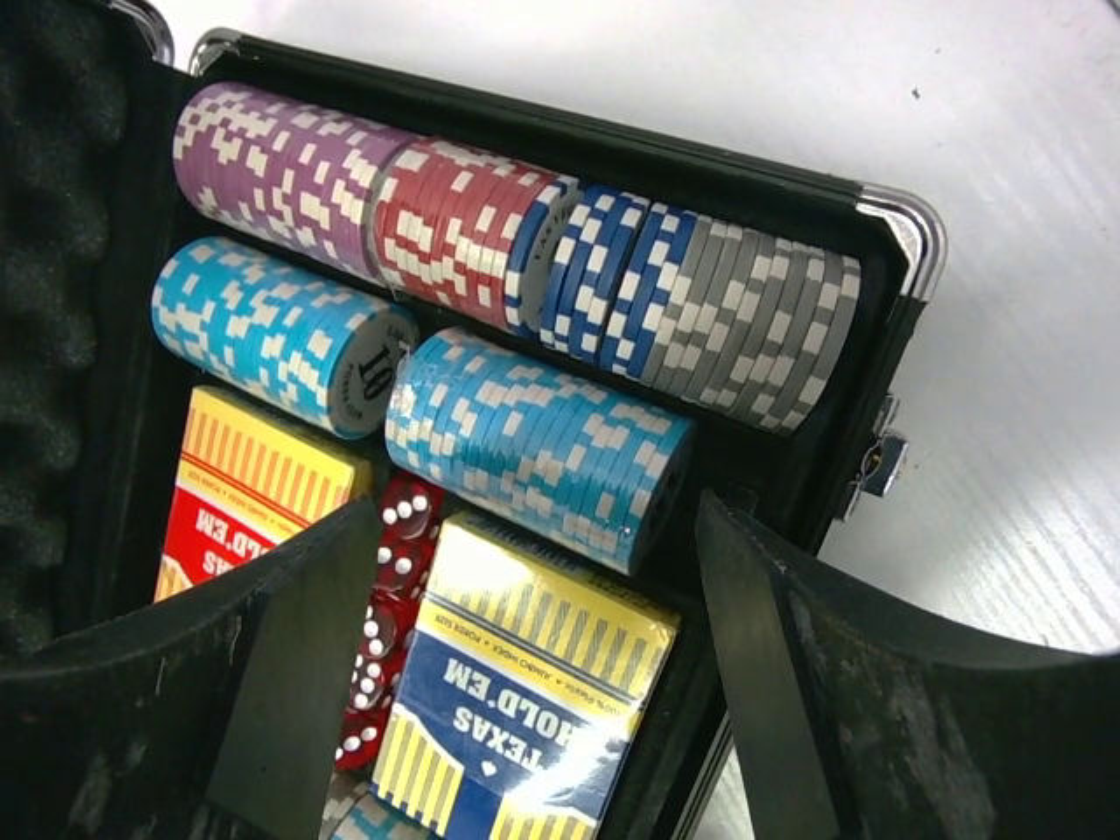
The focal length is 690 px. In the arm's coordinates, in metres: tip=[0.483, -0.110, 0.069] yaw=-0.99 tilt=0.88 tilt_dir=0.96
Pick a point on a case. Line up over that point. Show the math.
Case: pixel (95, 210)
Where the gripper would land: (549, 509)
Gap right in the picture ≈ -0.143 m
Gap up in the picture ≈ 0.079 m
Picture right, in the arm's axes = (cos(yaw), sin(yaw)) = (cos(-0.99), sin(-0.99)) = (0.549, -0.836)
Picture up, in the arm's axes = (-sin(yaw), cos(yaw)) = (0.836, 0.549)
Move = gap right · picture right + gap up · picture up = -0.143 · (0.549, -0.836) + 0.079 · (0.836, 0.549) = (-0.012, 0.163) m
Goal = tip + move = (0.483, -0.110) + (-0.012, 0.163) = (0.471, 0.053) m
Length of the move = √((-0.012)² + 0.163²) = 0.163 m
Lined up already (within 0.02 m)? 0.163 ≥ 0.02, so no
